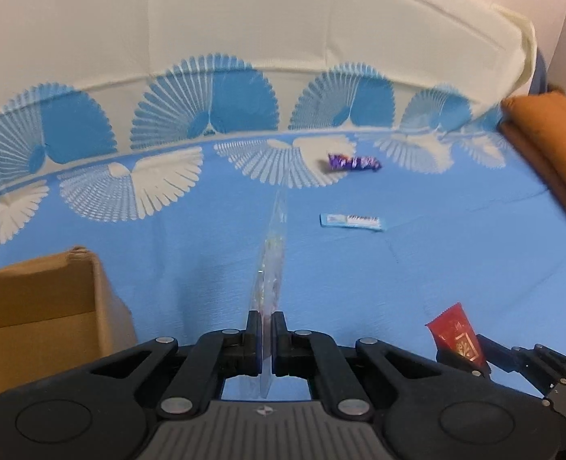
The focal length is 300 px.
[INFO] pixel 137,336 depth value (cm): 30.2
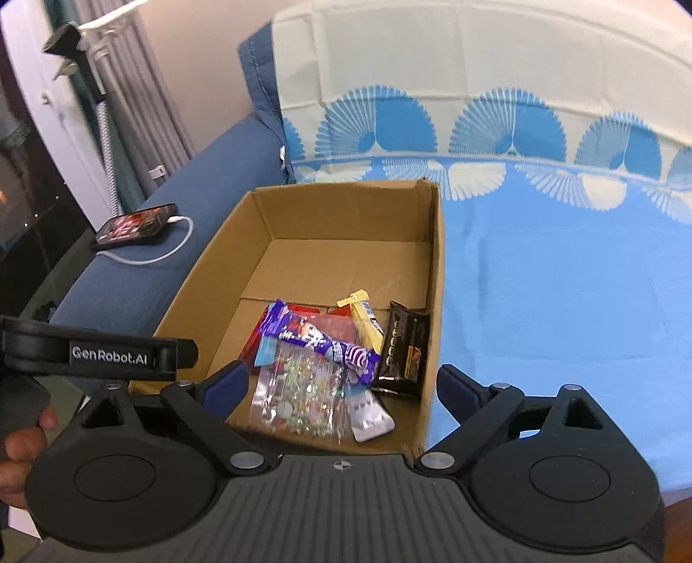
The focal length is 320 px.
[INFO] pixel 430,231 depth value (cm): 43.9
